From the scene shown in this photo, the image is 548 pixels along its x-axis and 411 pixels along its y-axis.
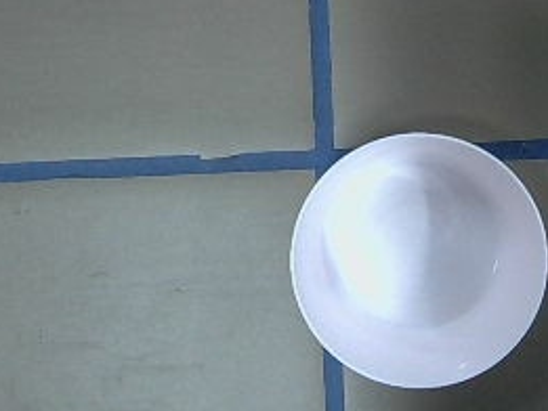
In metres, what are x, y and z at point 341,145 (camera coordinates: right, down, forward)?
(0.033, -0.030, 0.487)

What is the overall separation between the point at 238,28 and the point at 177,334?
15.7cm

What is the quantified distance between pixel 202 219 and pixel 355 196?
7.8 cm

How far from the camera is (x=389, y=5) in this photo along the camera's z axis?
0.475 m

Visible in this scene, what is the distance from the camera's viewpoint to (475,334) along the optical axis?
1.541ft

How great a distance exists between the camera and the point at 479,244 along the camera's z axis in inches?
18.79

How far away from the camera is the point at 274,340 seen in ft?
1.647

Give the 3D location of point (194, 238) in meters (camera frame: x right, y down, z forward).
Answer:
(-0.040, 0.016, 0.499)

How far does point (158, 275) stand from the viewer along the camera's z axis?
504 mm

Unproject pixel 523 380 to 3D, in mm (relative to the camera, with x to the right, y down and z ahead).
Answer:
(125, 87, 492)

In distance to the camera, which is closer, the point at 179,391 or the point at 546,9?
the point at 546,9

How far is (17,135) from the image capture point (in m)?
0.503

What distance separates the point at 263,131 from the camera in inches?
19.30

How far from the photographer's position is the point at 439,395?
0.497m

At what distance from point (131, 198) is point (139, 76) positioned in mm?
61

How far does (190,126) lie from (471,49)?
0.476 ft

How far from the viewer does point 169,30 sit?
488mm

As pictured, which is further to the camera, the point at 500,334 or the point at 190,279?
the point at 190,279

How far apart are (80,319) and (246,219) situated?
0.099 metres

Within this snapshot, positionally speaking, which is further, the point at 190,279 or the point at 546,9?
the point at 190,279

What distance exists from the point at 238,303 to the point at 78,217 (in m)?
0.091
